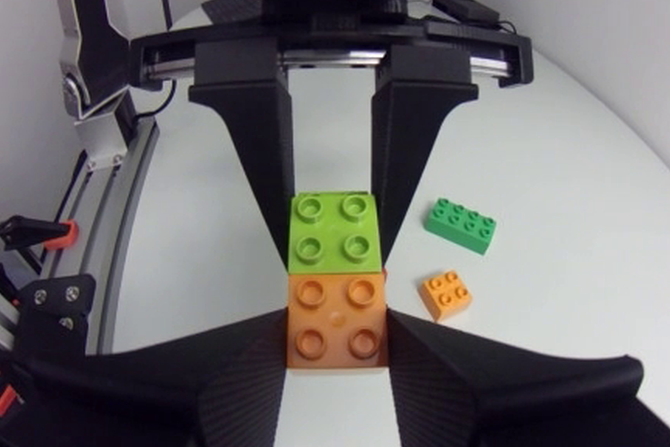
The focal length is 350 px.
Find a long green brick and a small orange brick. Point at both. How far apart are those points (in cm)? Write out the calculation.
Long green brick: pixel (459, 224), depth: about 31.8 cm
Small orange brick: pixel (445, 292), depth: about 26.9 cm
Gap across the image: about 6.1 cm
Depth gap = 31.8 - 26.9 = 4.9 cm
Total distance = sqrt(gap across the image^2 + depth gap^2) = sqrt(6.1^2 + 4.9^2) = 7.8 cm
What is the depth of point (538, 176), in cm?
40.4
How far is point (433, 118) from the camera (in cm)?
11.2
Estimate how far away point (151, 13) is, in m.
2.154
